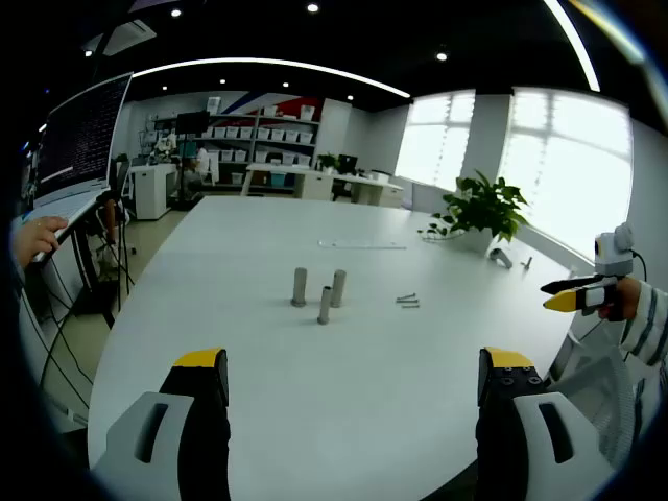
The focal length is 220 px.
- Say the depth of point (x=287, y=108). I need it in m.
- Looks like 4.22 meters.
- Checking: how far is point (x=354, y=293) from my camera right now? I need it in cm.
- Roughly 43 centimeters.
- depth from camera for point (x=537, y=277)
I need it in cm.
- It's 78 centimeters away.
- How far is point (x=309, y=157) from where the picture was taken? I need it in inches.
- About 183 inches from the camera.
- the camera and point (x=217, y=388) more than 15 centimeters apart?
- no
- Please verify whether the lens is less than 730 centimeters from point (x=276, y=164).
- yes
